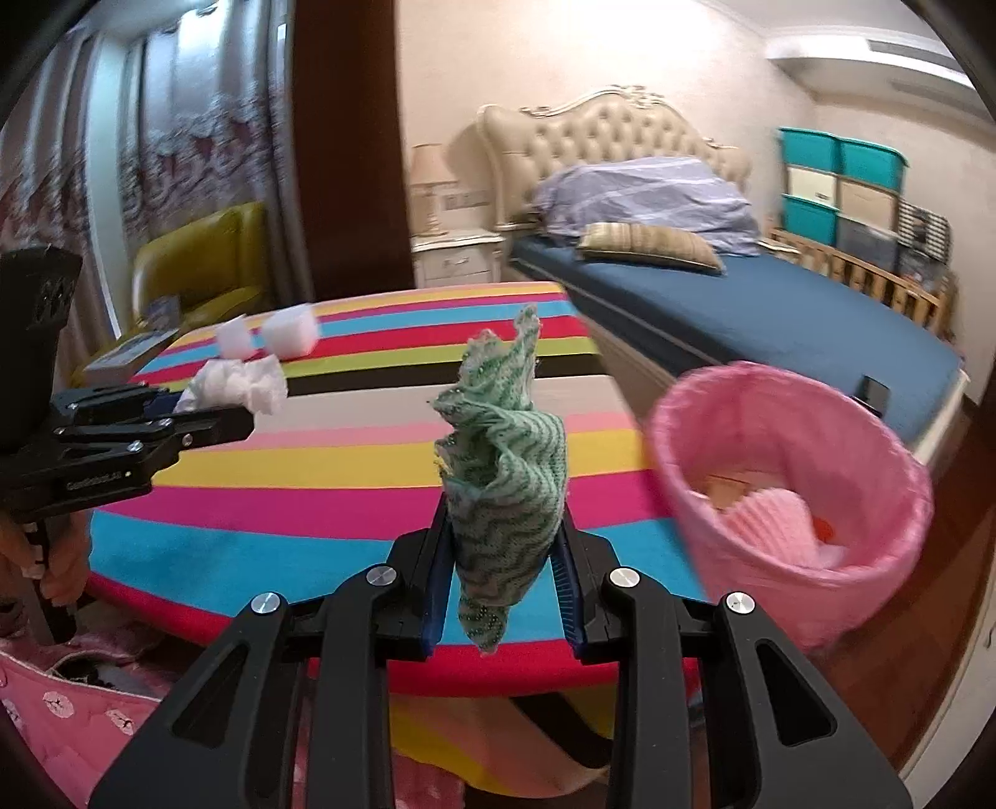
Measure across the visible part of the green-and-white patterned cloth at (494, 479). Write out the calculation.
True size ≈ 3.1 cm
Edges: (443, 487), (566, 470)
Size in pixels = √((566 - 443)² + (487 - 470)²) = 124 px
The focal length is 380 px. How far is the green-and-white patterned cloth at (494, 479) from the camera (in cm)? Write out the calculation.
Depth = focal length · true size / size in pixels = 380 · 3.1 / 124 = 9.5 cm
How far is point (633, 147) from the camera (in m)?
1.84
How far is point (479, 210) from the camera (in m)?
1.97
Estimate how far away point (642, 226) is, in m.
1.30
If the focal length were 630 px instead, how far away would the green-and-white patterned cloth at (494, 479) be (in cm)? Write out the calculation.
Depth = focal length · true size / size in pixels = 630 · 3.1 / 124 = 15.8 cm
